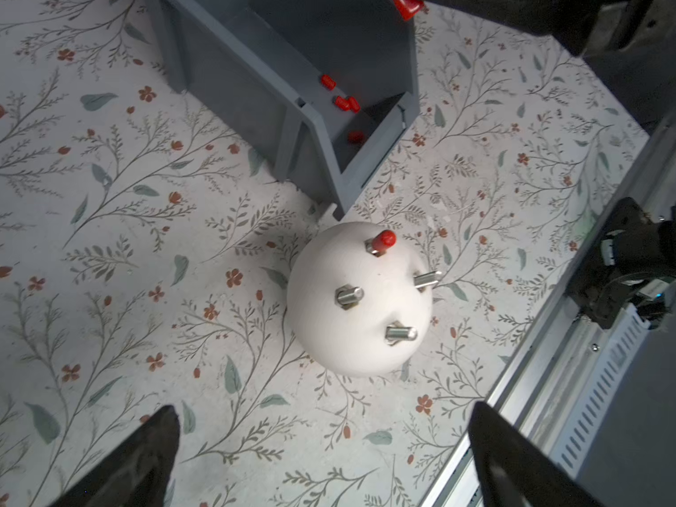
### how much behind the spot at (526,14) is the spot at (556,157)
31.7 centimetres

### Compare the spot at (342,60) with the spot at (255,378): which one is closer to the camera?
the spot at (255,378)

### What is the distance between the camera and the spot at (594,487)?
35.9 centimetres

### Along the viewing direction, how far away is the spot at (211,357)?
26.7 centimetres

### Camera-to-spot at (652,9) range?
12.6 centimetres

